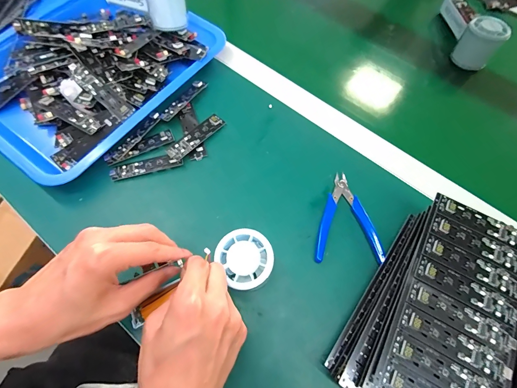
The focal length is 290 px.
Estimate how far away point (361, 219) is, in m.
0.352
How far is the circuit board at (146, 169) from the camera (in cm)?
38.2
